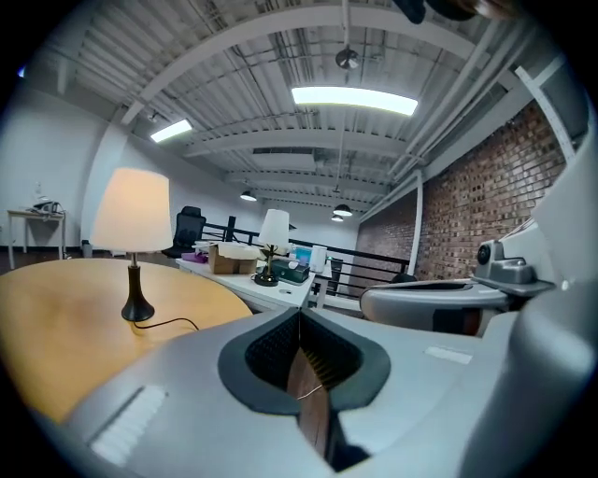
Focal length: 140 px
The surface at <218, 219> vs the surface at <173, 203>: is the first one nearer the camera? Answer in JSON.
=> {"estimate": false}
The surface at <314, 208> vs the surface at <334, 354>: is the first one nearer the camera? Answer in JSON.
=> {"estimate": false}
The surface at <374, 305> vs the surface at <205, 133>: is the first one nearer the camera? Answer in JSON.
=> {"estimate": true}
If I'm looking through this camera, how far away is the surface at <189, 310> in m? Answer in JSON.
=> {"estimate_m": 0.34}
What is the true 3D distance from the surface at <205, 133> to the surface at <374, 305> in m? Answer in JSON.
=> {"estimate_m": 4.00}
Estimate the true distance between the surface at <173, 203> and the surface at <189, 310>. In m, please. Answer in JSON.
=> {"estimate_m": 4.24}
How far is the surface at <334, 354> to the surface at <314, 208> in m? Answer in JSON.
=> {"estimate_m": 5.18}
